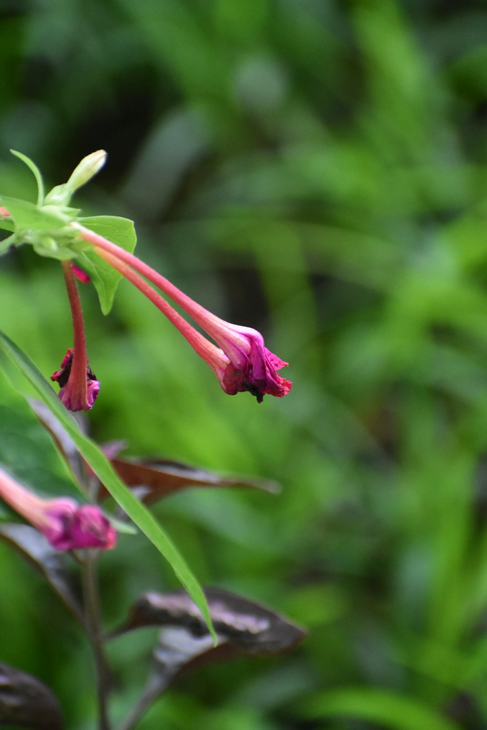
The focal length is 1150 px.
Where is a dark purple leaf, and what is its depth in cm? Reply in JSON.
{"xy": [224, 619], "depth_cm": 20.3}
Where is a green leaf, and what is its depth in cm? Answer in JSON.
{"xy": [97, 264], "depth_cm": 18.9}
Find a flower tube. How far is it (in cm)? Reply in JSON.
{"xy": [224, 333], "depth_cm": 18.9}
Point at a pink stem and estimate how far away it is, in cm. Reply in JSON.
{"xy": [149, 274], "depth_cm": 18.0}
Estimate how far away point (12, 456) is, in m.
0.195
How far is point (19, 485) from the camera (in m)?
0.199
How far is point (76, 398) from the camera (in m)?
0.186
